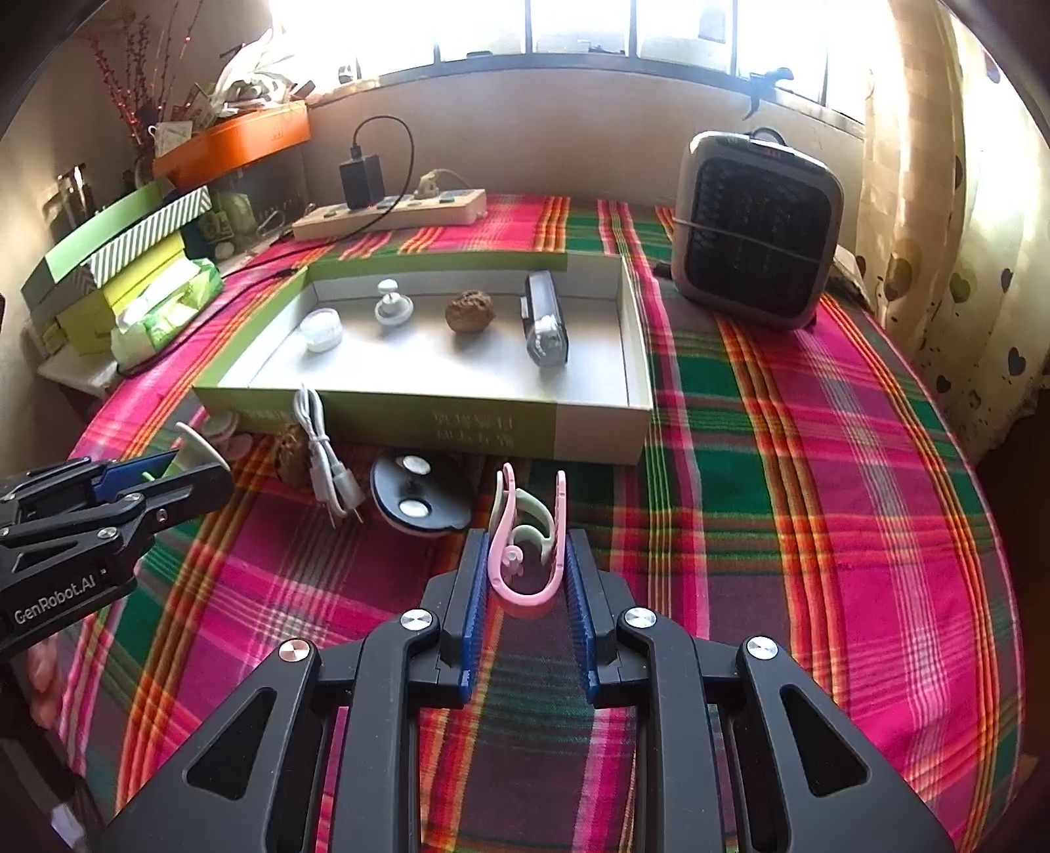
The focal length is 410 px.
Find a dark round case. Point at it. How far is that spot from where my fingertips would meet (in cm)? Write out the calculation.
Where the fingertips would meet: pixel (525, 552), depth ≈ 12.9 cm
Dark round case: pixel (420, 493), depth ≈ 14.5 cm
Forward = object depth - fingertip depth = 14.5 - 12.9 = 1.6 cm
Right of the fingertips ≈ -3.8 cm
Down from the fingertips ≈ -1.7 cm
Total distance = √(forward² + right² + down²) = √(1.6² + (-3.8)² + (-1.7)²) = 4.5 cm
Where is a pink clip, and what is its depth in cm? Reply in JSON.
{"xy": [525, 558], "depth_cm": 11.3}
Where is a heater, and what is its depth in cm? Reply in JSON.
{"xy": [758, 227], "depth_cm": 19.9}
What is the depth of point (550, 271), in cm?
25.2
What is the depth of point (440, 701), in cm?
6.4
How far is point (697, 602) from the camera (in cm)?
13.0
